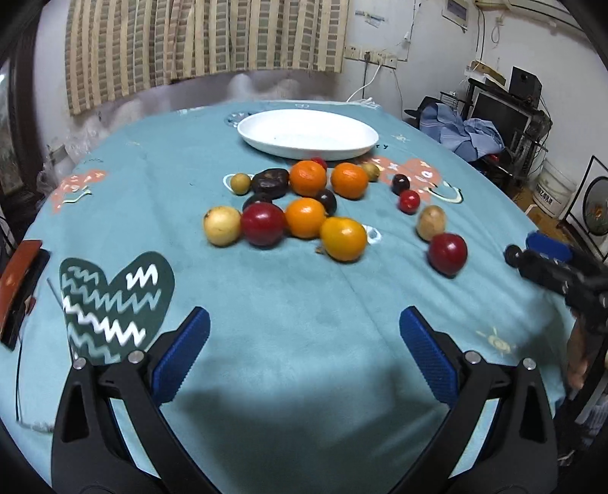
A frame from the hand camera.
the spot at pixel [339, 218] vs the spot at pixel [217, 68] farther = the spot at pixel [217, 68]
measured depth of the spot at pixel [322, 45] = 81.8 centimetres
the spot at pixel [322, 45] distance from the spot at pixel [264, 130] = 83.7 centimetres
